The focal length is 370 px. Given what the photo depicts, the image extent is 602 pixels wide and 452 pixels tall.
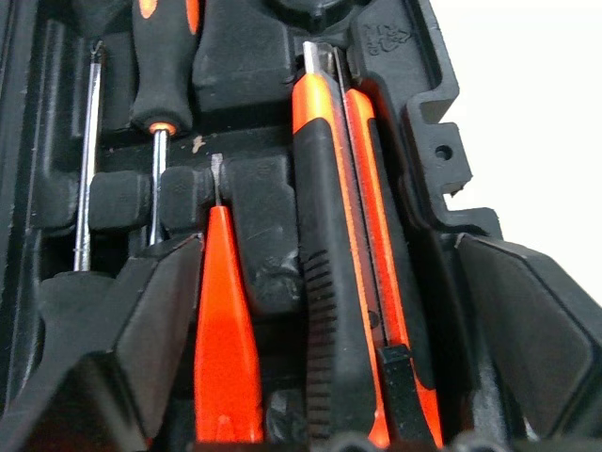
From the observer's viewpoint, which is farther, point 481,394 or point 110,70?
point 110,70

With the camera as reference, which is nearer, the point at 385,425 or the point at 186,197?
the point at 385,425

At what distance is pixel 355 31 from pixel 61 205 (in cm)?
11.2

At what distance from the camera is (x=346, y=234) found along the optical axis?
9.8 centimetres

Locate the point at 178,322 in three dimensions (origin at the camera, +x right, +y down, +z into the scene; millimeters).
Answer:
(-28, 22, 86)

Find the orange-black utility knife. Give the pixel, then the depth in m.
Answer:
(343, 235), 0.098 m

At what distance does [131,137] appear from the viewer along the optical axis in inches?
5.18

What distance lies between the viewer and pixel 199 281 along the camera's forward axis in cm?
10.1

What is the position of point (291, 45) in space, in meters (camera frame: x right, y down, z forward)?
(-0.003, -0.064, 0.128)

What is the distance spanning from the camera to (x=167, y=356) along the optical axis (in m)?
0.079

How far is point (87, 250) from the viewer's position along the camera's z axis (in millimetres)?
109

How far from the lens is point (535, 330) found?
0.070m

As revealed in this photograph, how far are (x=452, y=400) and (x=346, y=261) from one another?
1.83 inches

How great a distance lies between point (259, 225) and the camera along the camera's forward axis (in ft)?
0.355

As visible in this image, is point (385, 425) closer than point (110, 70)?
Yes

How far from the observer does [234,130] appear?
135mm

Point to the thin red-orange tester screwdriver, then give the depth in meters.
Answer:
(223, 320), 0.102 meters

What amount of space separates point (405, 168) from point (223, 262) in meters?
0.061

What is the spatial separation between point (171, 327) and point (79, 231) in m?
0.052
